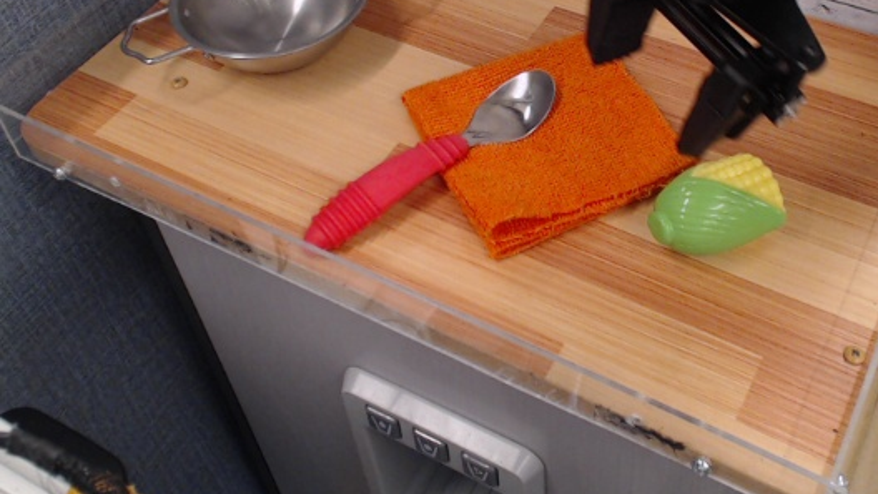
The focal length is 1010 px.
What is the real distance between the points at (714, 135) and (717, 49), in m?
0.031
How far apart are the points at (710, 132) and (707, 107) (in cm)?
1.0
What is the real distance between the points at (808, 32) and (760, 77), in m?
0.021
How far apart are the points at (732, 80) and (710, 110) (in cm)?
1.8
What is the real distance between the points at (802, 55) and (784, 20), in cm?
1.6
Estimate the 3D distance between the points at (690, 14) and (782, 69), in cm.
3.8
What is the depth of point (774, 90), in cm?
33.5
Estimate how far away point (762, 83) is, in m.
0.338
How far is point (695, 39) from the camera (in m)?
0.357
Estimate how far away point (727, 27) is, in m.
0.352
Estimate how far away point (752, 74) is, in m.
0.333
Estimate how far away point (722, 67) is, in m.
0.338
